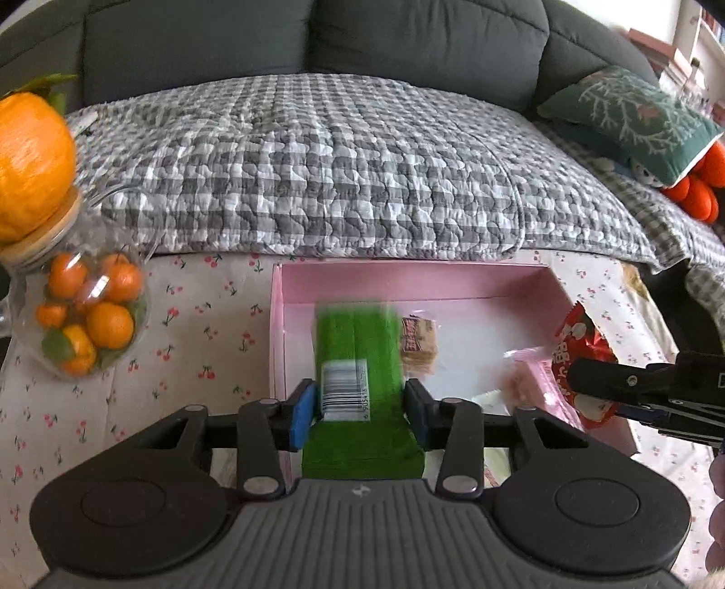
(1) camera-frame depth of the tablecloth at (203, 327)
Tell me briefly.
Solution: Close to 25.4cm.
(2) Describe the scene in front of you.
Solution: Your black gripper is holding a green packet with a barcode over a pink box that has a few small packaged items in it. The box sits on a white cloth with a small red floral pattern, and another black gripper on the right is holding a red packet. Behind them is a dark grey sofa with a black-and-white checked cover, and a clear jug of orange fruit stands on the left.
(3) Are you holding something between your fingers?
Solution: Yes, a green packet.
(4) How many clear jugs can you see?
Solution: There is one clear jug.
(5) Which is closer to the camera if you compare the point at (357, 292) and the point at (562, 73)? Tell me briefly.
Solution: The point at (357, 292) is closer to the camera.
